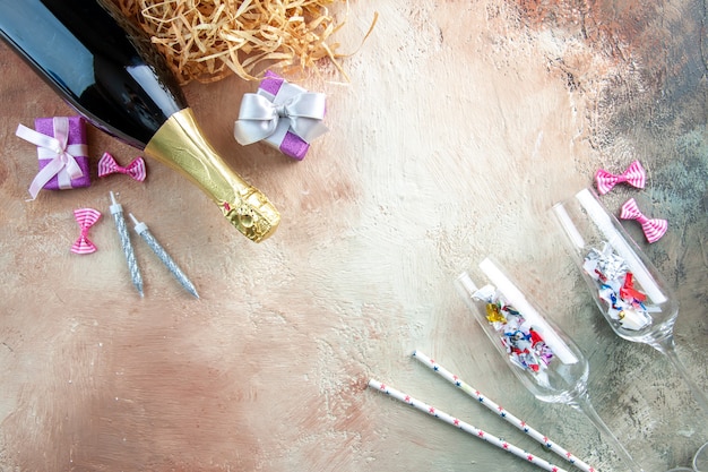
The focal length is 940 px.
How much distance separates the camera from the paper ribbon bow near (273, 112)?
0.814 meters
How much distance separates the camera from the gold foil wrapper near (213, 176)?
0.774 meters
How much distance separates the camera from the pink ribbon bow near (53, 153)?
0.843 meters
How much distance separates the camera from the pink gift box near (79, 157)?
0.847 meters
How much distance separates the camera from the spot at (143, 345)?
0.866 meters
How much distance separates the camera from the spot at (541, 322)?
0.826 meters
